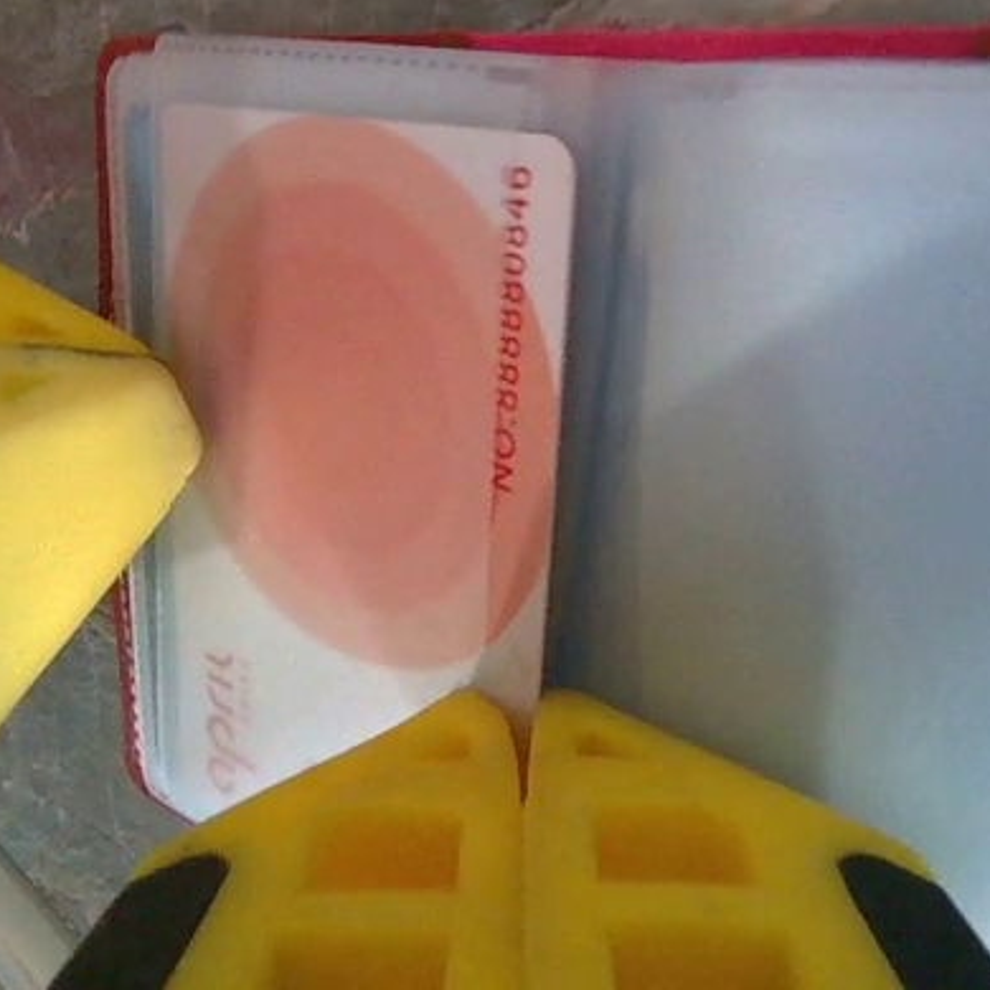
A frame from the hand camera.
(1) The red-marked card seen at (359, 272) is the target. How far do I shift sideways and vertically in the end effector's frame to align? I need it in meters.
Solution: left: 0.016 m, then up: 0.041 m
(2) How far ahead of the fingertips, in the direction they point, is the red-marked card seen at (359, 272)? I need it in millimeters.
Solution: 18 mm
